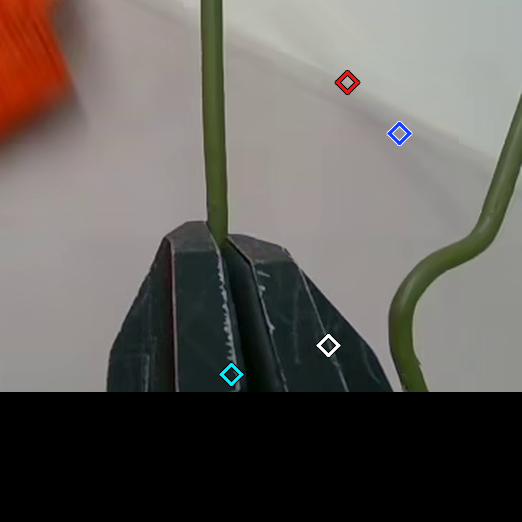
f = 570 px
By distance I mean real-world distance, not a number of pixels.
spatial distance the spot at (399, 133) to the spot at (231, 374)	7 in
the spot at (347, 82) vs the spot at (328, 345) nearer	the spot at (328, 345)
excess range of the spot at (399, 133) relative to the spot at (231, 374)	7 in
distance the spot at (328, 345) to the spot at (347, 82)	7 in
